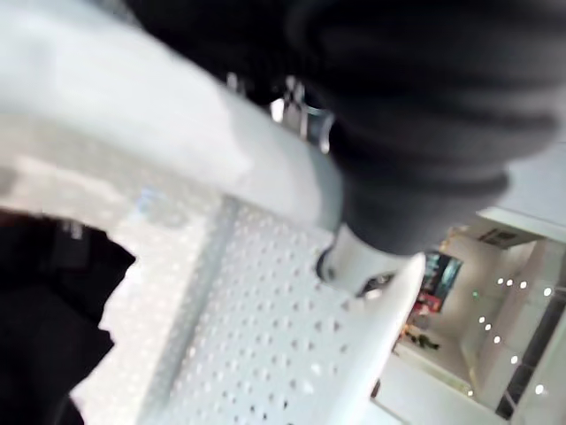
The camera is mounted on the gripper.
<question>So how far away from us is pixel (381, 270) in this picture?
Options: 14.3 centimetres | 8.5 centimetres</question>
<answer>8.5 centimetres</answer>
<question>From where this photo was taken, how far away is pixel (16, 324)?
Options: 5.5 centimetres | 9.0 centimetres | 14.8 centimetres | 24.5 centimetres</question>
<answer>9.0 centimetres</answer>
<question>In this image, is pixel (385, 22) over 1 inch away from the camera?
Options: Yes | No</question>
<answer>Yes</answer>
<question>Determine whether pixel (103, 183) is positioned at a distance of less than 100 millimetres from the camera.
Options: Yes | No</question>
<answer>No</answer>
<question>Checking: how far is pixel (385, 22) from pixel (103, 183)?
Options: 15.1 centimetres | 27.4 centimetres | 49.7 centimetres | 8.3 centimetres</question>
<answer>15.1 centimetres</answer>
